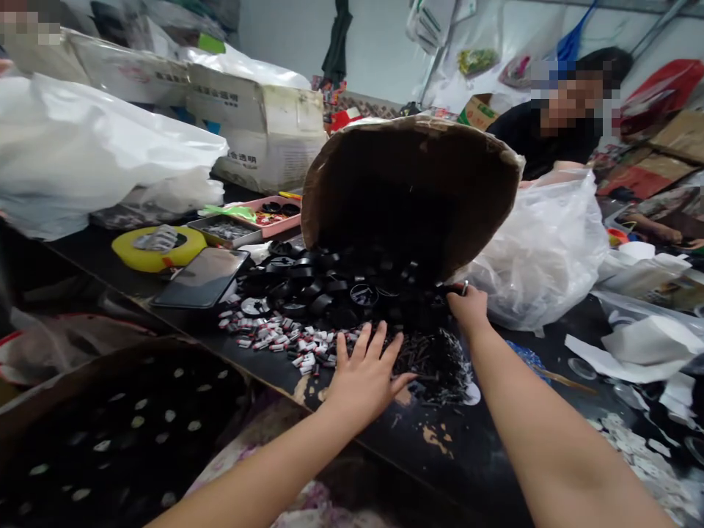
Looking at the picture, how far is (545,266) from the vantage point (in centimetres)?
42.4

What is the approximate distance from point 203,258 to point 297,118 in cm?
58.6

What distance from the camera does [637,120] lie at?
1.443 meters

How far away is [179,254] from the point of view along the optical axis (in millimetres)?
454

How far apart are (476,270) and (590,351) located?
339 mm

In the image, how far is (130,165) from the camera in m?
0.437

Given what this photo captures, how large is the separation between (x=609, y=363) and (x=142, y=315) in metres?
1.056

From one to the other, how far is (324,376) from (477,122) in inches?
110.49

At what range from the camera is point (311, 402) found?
31.8cm

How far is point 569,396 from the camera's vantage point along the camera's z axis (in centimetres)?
37.1

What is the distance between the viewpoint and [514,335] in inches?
18.32

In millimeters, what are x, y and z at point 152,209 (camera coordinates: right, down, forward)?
(-439, -166, 580)

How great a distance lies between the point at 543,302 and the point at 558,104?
41.11 inches

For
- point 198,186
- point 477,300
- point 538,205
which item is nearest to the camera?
point 477,300

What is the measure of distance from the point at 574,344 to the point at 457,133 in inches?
23.72

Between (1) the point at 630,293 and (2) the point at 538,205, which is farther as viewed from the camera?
(1) the point at 630,293

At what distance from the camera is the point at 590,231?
466 mm

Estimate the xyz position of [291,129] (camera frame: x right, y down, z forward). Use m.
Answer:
(-0.165, -0.515, 0.692)

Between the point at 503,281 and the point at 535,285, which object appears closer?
the point at 535,285

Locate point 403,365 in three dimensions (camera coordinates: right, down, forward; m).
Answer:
(0.083, 0.215, 0.364)

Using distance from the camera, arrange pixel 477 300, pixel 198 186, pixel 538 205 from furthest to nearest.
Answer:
pixel 198 186, pixel 538 205, pixel 477 300

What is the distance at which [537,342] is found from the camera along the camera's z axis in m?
0.457

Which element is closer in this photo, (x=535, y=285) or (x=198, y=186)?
(x=535, y=285)
